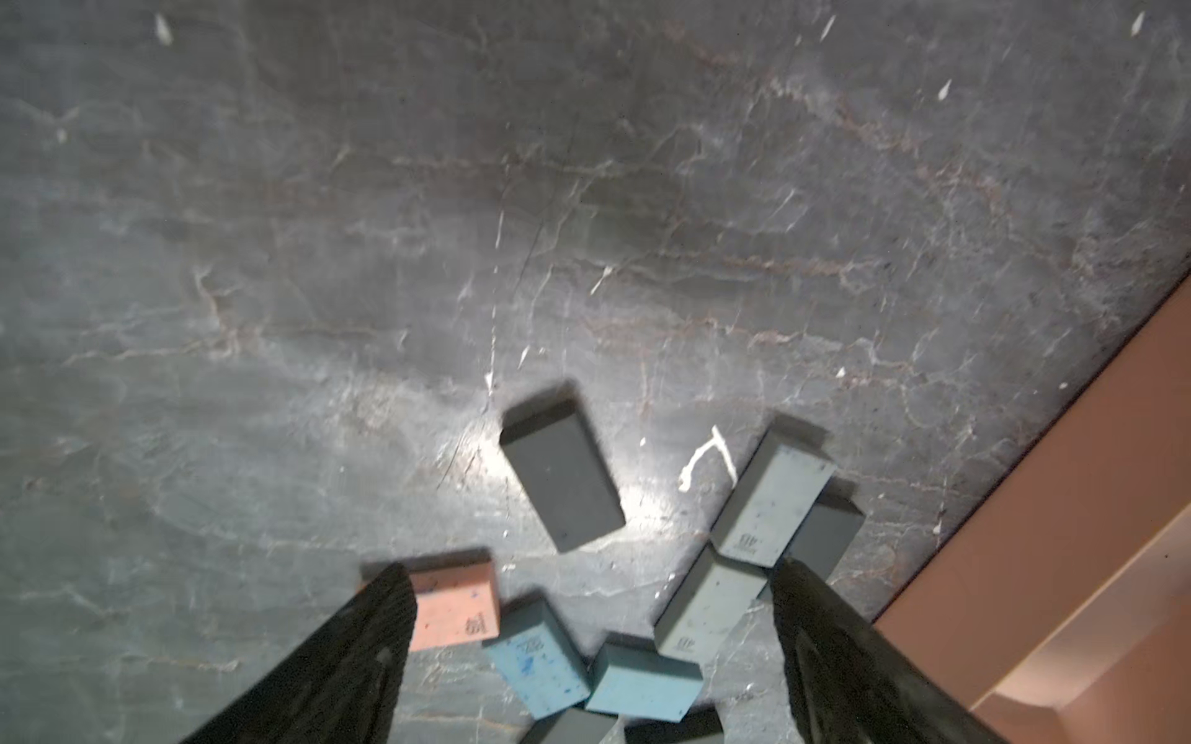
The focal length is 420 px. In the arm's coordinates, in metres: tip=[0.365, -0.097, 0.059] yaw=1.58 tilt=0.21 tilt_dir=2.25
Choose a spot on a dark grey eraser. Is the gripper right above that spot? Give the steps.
Dark grey eraser: at (548, 445)
Spot straight below the gripper: (574, 490)
Gap right in the picture ≈ -0.007 m
Gap up in the picture ≈ 0.016 m
Picture right, in the arm's axes = (cos(yaw), sin(yaw)) = (cos(1.58), sin(1.58)) = (-0.009, 1.000)
Picture up, in the arm's axes = (-sin(yaw), cos(yaw)) = (-1.000, -0.009)
Move = gap right · picture right + gap up · picture up = -0.007 · (-0.009, 1.000) + 0.016 · (-1.000, -0.009) = (-0.016, -0.007) m
Target = tip + move = (0.365, -0.097) + (-0.016, -0.007) = (0.349, -0.104) m
Distance to move = √((-0.016)² + (-0.007)²) = 0.017 m
Lined up (within 0.02 m)? 0.017 < 0.02, so yes
